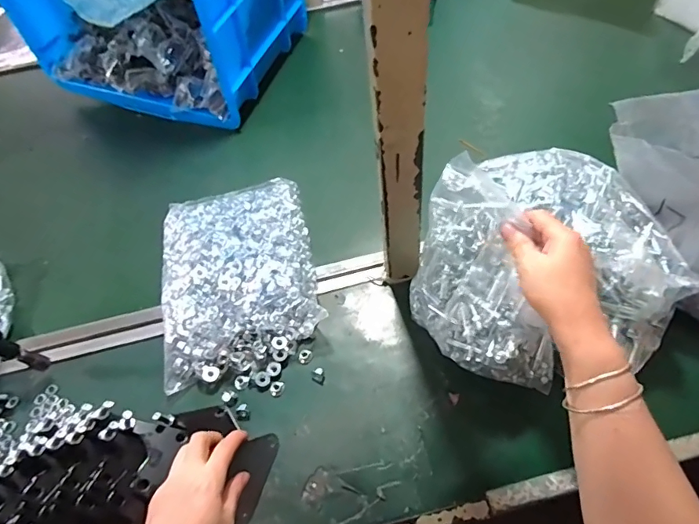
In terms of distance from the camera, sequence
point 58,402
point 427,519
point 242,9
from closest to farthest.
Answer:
point 427,519
point 58,402
point 242,9

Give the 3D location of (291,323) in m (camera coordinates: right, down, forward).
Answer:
(-0.068, 0.074, 0.551)

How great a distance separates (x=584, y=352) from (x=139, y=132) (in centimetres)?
77.3

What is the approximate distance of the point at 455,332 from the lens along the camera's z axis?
452 millimetres

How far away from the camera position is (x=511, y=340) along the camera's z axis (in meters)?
0.43

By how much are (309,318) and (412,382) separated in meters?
0.14

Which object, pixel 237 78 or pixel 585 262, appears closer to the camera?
pixel 585 262

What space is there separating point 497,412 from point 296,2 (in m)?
0.78

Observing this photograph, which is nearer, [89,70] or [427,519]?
[427,519]

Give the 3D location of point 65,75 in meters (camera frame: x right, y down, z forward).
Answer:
(-0.480, -0.316, 0.805)

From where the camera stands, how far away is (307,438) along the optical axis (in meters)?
0.50

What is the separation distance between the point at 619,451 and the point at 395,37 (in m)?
0.34

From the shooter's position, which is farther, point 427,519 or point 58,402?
point 58,402

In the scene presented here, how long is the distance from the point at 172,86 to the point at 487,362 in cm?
67.7

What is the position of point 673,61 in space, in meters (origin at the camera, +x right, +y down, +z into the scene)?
(0.576, -0.356, 0.780)

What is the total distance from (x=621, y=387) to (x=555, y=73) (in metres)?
0.71

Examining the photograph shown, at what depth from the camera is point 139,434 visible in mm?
500

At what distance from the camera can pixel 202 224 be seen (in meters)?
0.63

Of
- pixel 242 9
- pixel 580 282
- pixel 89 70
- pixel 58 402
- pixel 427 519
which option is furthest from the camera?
pixel 89 70

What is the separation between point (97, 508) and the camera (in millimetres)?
461

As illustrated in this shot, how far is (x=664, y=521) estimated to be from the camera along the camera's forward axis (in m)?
0.30

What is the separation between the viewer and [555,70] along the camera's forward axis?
0.84 meters

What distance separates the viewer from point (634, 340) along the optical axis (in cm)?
48.2
